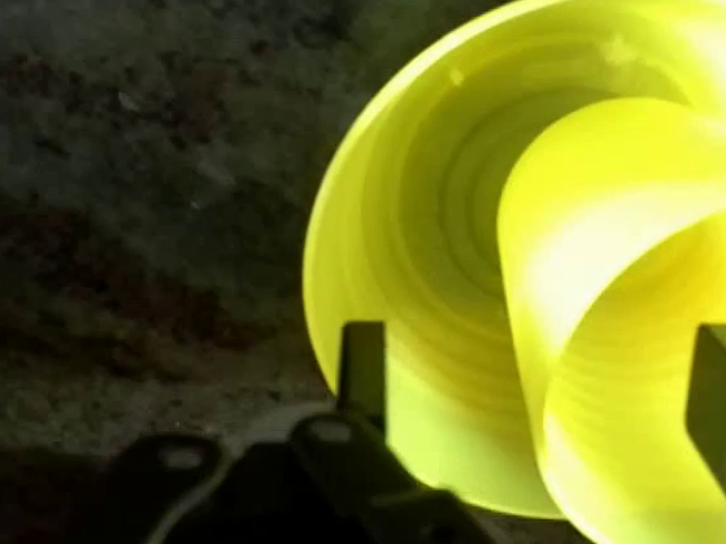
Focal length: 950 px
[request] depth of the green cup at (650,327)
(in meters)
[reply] Roughly 0.223 meters
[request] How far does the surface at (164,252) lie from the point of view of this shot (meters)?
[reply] Roughly 0.240 meters
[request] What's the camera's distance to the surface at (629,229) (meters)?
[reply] Roughly 0.149 meters
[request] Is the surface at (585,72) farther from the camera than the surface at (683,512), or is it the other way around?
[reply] The surface at (585,72)
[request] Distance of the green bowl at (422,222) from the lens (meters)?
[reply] Roughly 0.232 meters
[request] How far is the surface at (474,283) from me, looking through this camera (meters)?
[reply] Roughly 0.241 meters
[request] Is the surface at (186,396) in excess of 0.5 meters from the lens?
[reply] No
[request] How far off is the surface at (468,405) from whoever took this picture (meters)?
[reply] Roughly 0.230 meters
